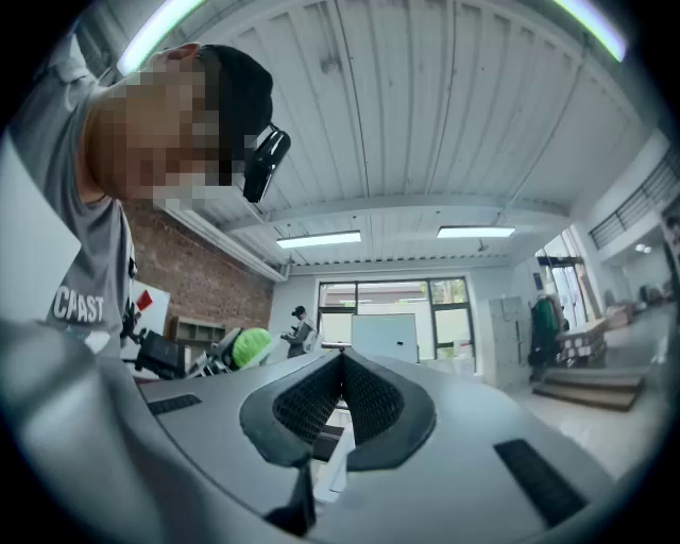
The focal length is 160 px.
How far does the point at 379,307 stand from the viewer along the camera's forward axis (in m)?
3.004

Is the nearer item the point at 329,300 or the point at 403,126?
the point at 403,126

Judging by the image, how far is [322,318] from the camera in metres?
3.325

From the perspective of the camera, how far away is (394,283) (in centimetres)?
306.2

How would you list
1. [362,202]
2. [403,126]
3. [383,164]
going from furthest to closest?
[362,202], [383,164], [403,126]

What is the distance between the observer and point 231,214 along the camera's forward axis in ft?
6.656

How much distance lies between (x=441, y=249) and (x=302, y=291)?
3.030 meters

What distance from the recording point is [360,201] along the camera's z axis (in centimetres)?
190.4

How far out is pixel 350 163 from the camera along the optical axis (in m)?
1.436

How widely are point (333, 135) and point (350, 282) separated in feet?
8.729

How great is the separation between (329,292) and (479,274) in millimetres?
3013

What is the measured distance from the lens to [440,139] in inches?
44.22

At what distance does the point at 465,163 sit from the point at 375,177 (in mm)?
1036

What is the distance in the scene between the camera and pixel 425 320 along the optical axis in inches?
102.49

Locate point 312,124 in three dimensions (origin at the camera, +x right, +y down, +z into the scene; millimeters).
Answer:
(-244, -1220, 1065)

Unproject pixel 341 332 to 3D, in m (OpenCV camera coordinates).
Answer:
(-0.009, 1.233, 3.075)

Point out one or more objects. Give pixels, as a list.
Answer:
- cabbage (253, 345)

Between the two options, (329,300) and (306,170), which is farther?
(329,300)
